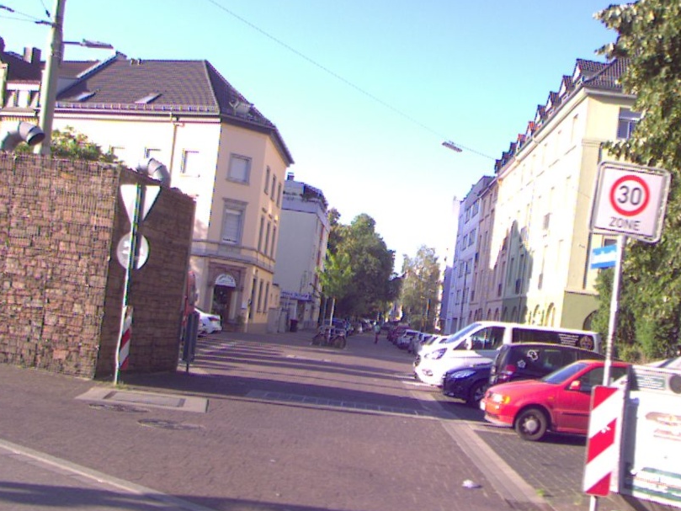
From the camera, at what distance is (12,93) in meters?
56.0

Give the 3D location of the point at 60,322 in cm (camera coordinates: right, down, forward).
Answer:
(-470, 112, 1457)

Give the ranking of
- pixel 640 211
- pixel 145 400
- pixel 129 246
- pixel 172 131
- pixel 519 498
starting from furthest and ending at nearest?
pixel 172 131 > pixel 129 246 > pixel 145 400 > pixel 519 498 > pixel 640 211

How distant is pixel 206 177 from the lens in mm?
48056

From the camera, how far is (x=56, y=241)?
14647 millimetres

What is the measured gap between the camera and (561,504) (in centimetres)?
815

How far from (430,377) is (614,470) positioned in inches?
525

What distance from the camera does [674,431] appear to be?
728 cm

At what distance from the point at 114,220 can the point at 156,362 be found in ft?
10.8

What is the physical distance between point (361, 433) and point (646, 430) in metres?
5.31

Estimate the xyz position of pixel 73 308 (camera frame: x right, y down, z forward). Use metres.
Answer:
(-4.45, 0.90, 14.51)

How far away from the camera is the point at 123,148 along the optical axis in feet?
167

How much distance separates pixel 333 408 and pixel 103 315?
4.19 meters

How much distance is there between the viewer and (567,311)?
134 feet

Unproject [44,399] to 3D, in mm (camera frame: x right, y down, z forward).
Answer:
(-3949, 1883, 11503)

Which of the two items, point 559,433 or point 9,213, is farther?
point 9,213

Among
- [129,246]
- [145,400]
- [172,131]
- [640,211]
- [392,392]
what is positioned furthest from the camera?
[172,131]

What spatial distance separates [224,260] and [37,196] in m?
33.1

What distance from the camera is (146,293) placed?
52.4 ft

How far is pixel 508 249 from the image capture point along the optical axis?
2326 inches

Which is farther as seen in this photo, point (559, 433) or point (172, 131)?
point (172, 131)

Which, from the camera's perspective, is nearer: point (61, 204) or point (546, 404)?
point (546, 404)

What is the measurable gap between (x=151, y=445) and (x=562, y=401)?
23.3ft
